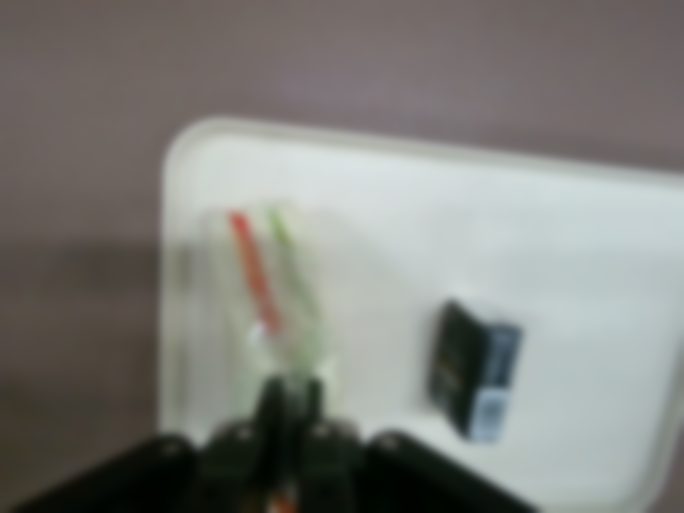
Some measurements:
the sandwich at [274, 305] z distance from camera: 183 mm
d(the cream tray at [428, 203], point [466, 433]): 145 mm
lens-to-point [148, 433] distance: 279 mm
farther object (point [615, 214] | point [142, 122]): point [615, 214]
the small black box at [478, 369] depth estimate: 244 mm
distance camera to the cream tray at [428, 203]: 268 mm
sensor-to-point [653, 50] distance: 267 mm
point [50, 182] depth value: 241 mm
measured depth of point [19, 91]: 230 mm
